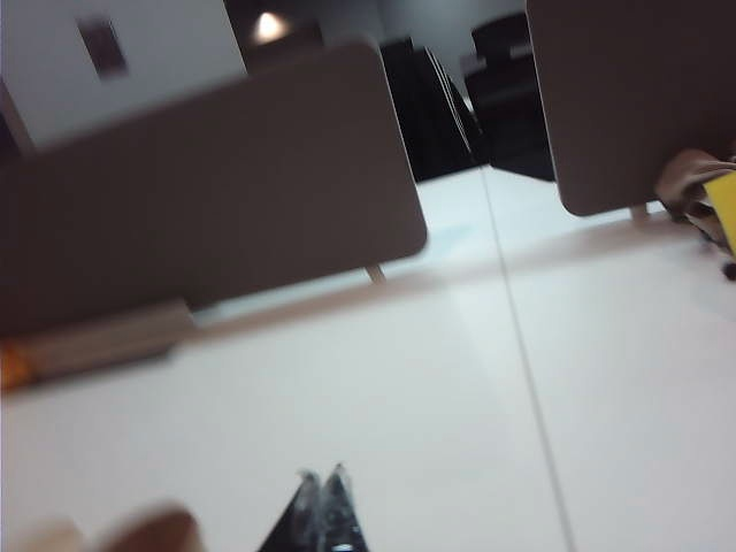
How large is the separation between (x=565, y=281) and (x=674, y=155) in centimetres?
24.9

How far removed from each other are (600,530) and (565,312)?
11.45 inches

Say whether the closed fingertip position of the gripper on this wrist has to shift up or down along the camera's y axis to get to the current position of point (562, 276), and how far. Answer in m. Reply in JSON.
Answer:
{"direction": "up", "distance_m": 0.034}

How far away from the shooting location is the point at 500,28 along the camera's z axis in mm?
2794

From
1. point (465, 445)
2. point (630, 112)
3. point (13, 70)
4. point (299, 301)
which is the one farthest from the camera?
point (13, 70)

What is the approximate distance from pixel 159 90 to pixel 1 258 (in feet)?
5.355

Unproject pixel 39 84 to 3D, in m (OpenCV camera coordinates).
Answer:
(-1.326, -0.752, 2.074)

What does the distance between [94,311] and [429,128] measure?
7.042ft

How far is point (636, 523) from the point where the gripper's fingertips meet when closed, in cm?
28.8

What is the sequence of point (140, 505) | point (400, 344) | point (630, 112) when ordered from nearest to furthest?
point (140, 505)
point (400, 344)
point (630, 112)

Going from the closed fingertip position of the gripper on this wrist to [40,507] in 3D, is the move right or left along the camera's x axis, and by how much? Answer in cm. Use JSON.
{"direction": "left", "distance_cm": 32.6}

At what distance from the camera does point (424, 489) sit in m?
0.386

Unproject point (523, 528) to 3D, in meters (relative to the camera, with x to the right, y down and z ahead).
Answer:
(0.093, 0.159, 0.329)

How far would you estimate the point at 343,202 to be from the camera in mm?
809

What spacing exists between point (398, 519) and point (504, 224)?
0.664 m

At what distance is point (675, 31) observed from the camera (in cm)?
65.0

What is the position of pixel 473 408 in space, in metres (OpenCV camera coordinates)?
(0.086, 0.118, 0.458)

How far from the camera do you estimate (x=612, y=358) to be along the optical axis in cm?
46.6

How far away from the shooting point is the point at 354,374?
0.579m

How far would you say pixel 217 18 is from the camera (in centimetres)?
242.4

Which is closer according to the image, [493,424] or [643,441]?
[643,441]

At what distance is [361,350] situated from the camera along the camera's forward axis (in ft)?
2.065

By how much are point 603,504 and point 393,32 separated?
19.687 ft

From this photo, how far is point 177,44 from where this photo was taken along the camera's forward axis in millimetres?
2342

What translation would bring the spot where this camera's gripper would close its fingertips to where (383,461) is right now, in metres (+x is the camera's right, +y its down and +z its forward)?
(0.016, 0.116, 0.333)

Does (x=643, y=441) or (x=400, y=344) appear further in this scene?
(x=400, y=344)

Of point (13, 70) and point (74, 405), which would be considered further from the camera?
point (13, 70)
